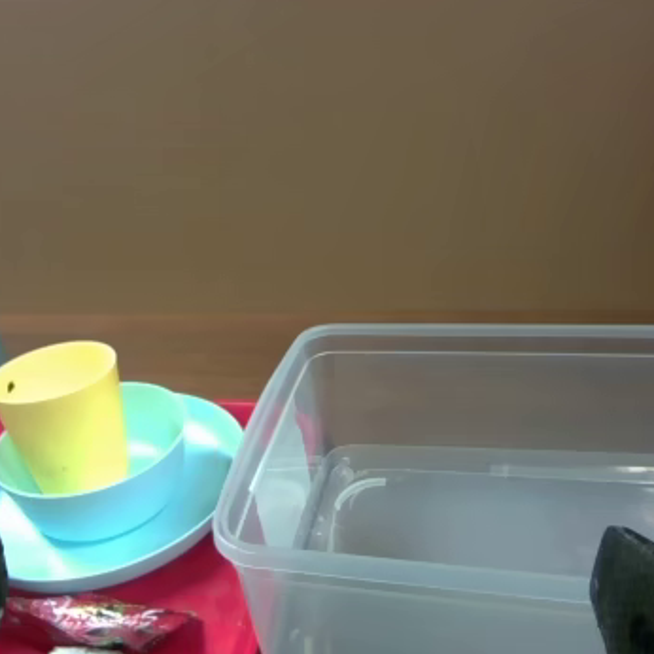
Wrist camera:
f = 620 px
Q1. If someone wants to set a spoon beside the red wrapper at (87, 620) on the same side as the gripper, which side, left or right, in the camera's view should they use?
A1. right

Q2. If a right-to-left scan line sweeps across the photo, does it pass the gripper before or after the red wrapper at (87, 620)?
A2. before

